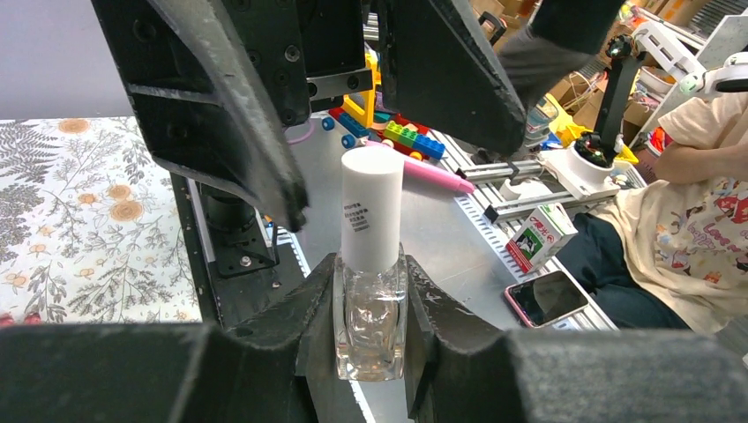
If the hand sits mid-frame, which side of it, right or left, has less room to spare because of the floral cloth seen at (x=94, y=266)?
Left
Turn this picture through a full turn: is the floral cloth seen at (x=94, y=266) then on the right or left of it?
Left
